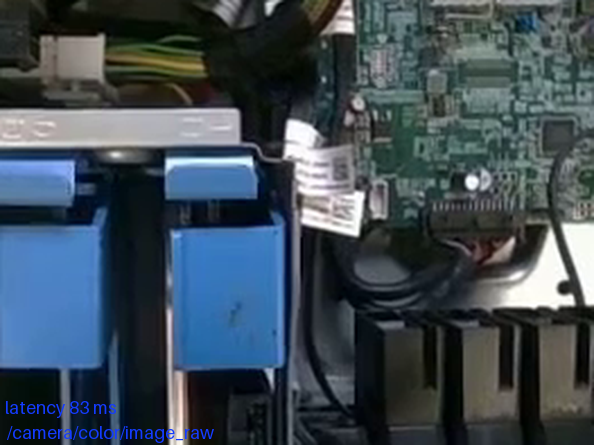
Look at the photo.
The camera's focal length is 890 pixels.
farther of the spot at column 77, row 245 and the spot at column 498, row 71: The spot at column 498, row 71
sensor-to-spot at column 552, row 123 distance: 313 mm
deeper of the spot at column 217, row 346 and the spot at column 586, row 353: The spot at column 586, row 353
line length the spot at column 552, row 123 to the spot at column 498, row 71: 26 mm
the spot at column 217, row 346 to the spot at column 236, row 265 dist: 15 mm
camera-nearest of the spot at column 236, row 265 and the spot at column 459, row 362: The spot at column 236, row 265
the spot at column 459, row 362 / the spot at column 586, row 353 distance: 34 mm
